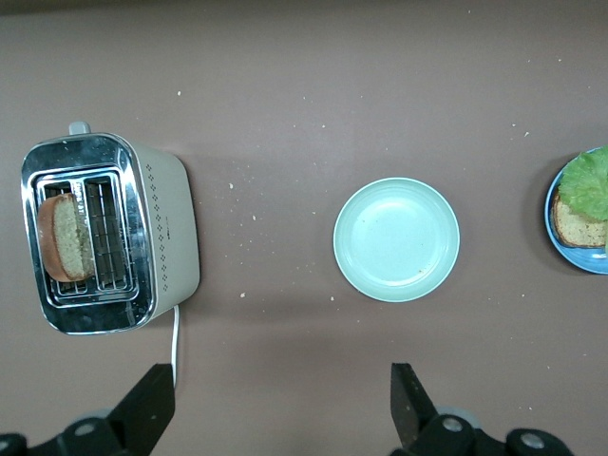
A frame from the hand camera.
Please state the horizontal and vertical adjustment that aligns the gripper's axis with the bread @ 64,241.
Left: 0.269 meters and up: 0.029 meters.

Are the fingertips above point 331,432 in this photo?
Yes.

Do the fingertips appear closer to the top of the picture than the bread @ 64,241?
No.

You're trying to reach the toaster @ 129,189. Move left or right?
Left.

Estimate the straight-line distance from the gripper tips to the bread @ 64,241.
Around 0.374 meters.

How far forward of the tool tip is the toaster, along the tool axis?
Around 0.285 meters.

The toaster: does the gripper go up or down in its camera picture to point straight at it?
Up.

